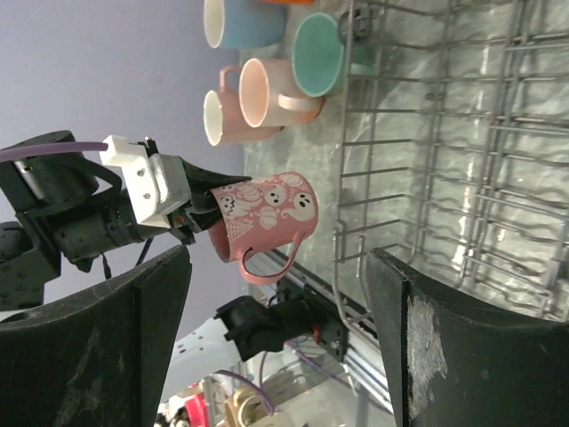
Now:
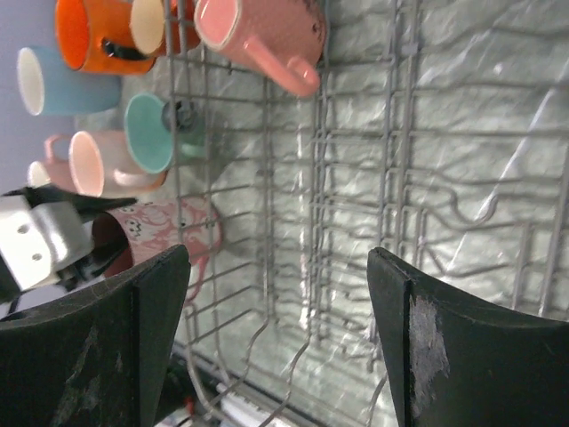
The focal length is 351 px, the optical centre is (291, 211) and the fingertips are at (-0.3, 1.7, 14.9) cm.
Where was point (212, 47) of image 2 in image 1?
out of view
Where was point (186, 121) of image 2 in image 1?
[361, 32]
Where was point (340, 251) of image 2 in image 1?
[519, 183]
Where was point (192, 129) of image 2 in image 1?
[366, 42]
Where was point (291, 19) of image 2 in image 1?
out of view
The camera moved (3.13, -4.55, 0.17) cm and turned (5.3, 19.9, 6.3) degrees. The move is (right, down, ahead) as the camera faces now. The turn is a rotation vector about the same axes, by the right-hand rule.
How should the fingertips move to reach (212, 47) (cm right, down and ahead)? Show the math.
Match in image 1: out of view, so can't triangulate
Depth by eye ~ 24.6 cm
Right of the camera = (x - centre x) * depth / focal length = (212 - 291) * 24.6 / 351 = -5.5 cm
Down from the camera = (y - centre y) * depth / focal length = (47 - 211) * 24.6 / 351 = -11.5 cm
Offset = (right, down, depth) - fingertips = (-5.5, -11.5, 24.6) - (-0.3, 1.7, 14.9) = (-5.2, -13.2, 9.7) cm
Between the fingers? no
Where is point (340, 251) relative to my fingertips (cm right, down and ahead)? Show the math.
Match in image 1: (519, 183)
Lens distortion: small
Corrected for the turn = (519, 183) rotated by (-5.3, -19.9, -6.3) degrees = (370, 202)
Parallax in y = 202 - 251 = -49 px
Pixels from centre = 202 - 211 = -9 px
Depth = (focal length * move down - pixels from centre * move ahead) / parallax = (351 * (-4.55) - (-9) * 0.17) / (-49) = (-1597.05 - (-1.53)) / (-49) = -1595.52 / (-49) = 32.6 cm
Right of the camera = (x - centre x) * depth / focal length = (340 - 291) * 32.6 / 351 = 4.6 cm
Down from the camera = (y - centre y) * depth / focal length = (251 - 211) * 32.6 / 351 = 3.7 cm
Offset = (right, down, depth) - fingertips = (4.6, 3.7, 32.6) - (-0.3, 1.7, 14.9) = (4.9, 2.0, 17.7) cm
Between the fingers? no
